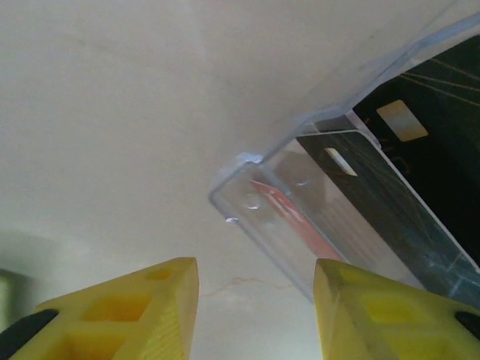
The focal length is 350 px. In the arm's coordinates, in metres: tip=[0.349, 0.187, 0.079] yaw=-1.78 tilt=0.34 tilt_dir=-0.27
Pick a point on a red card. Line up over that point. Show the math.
Red card: at (294, 213)
Spot straight below the gripper: (254, 208)
Gap right in the picture ≈ 0.018 m
Gap up in the picture ≈ -0.003 m
Picture right, in the arm's axes = (cos(yaw), sin(yaw)) = (cos(-1.78), sin(-1.78)) = (-0.208, -0.978)
Picture up, in the arm's axes = (-sin(yaw), cos(yaw)) = (0.978, -0.208)
Move = gap right * picture right + gap up * picture up = 0.018 * (-0.208, -0.978) + (-0.003) * (0.978, -0.208) = (-0.007, -0.017) m
Goal = tip + move = (0.349, 0.187) + (-0.007, -0.017) = (0.342, 0.170) m
Distance to move = sqrt((-0.007)^2 + (-0.017)^2) = 0.018 m
Lined up before moving (within 0.02 m)? 0.018 < 0.02, so yes
